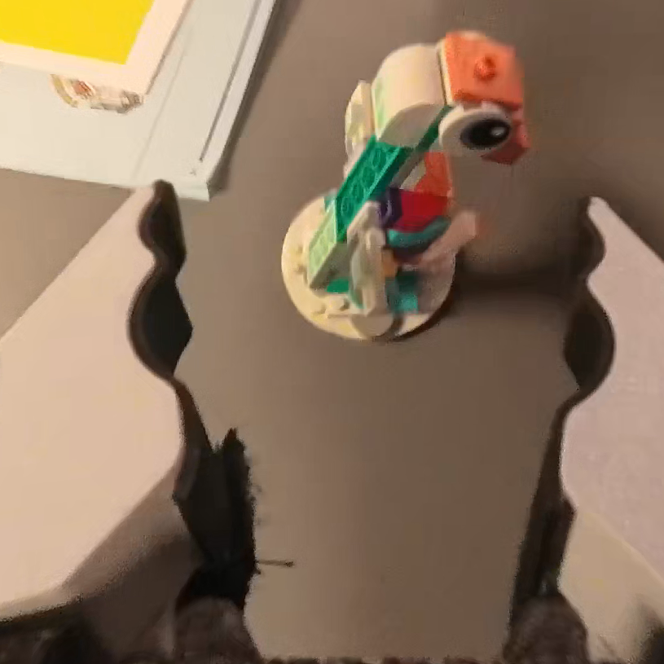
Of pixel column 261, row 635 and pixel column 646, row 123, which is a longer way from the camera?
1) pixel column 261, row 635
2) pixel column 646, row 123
2)

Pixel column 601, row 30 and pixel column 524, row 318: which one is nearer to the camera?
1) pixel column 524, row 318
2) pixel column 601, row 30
1)

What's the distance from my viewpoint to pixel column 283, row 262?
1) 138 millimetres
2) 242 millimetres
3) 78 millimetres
2)

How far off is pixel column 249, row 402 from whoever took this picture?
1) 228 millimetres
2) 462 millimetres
1)

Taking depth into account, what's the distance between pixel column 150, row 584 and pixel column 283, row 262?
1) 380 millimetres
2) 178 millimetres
2)

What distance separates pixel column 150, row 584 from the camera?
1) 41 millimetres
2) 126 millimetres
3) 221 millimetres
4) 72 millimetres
4)

